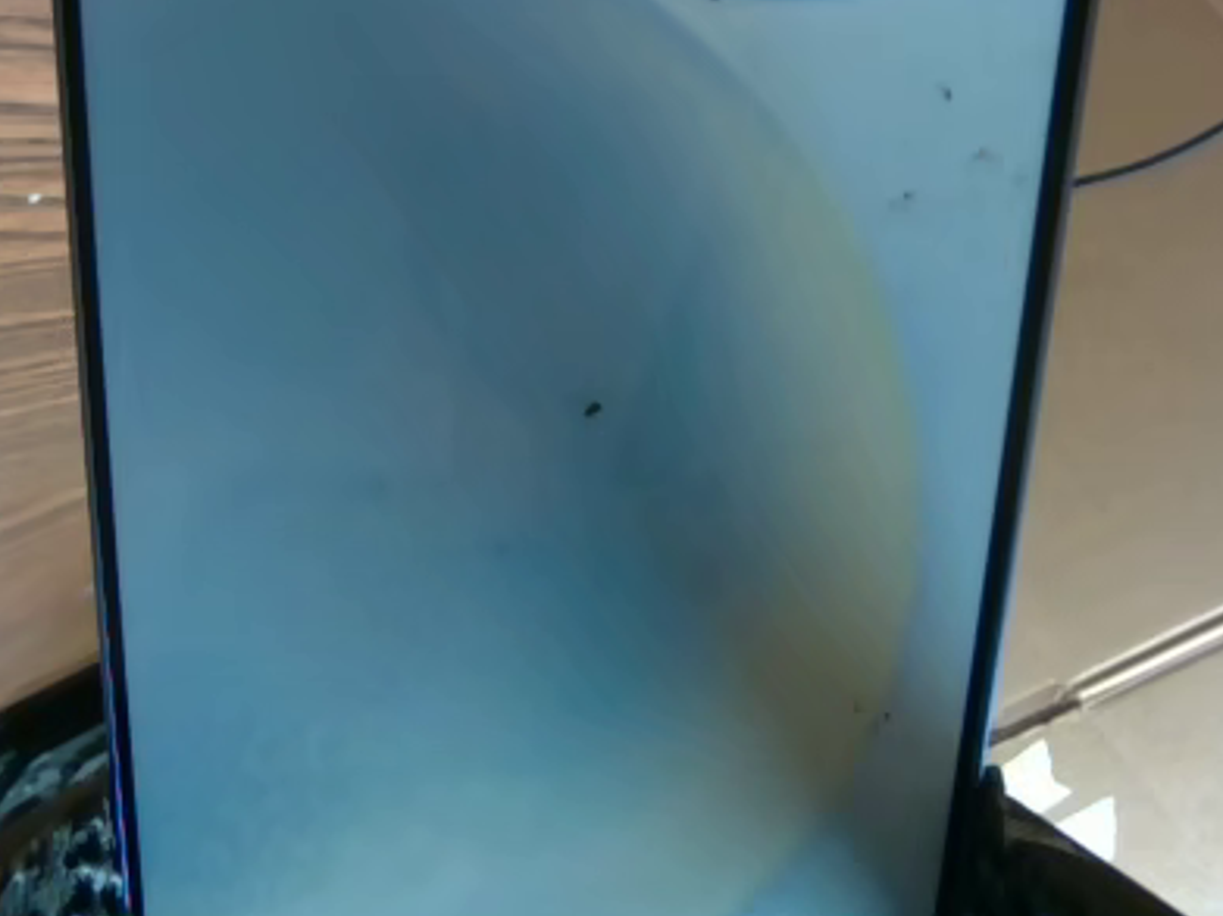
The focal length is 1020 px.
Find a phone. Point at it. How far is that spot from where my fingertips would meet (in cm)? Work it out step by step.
Where the fingertips would meet: at (545, 836), depth ~ 9.5 cm
Phone: at (564, 195), depth ~ 7.3 cm
Ahead = object depth - fingertip depth = 7.3 - 9.5 = -2.2 cm
Right of the fingertips ~ 0.2 cm
Down from the fingertips ~ -5.4 cm
Straight-line distance = sqrt(ahead**2 + right**2 + down**2) = sqrt((-2.2)**2 + 0.2**2 + (-5.4)**2) = 5.8 cm
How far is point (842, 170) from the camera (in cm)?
7.2
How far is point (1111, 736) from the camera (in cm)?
84.4
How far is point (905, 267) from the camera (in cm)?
7.4
